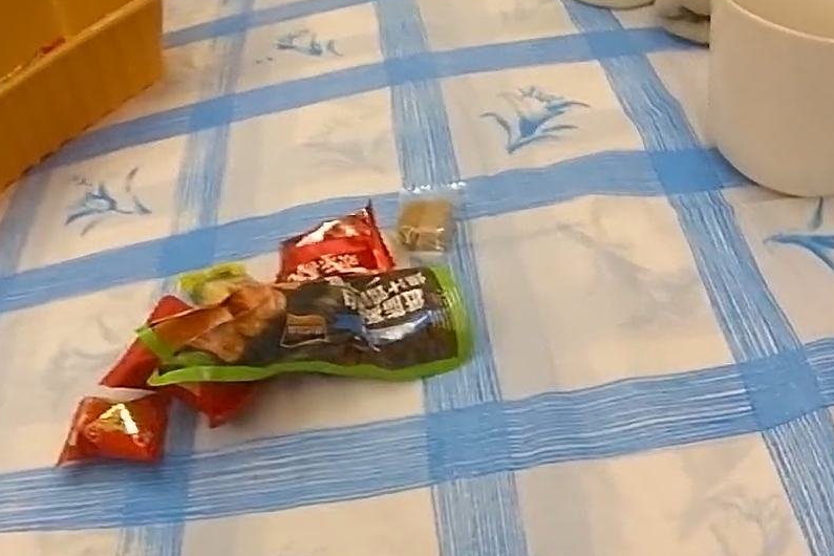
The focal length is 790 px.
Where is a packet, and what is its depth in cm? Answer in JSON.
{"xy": [386, 326], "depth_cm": 27.0}
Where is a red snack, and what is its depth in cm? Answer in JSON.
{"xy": [129, 430], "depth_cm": 27.0}
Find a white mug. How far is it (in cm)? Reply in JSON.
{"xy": [806, 37], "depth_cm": 22.0}
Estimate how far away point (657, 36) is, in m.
0.38
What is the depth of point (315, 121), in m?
0.39
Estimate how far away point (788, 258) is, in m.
0.27
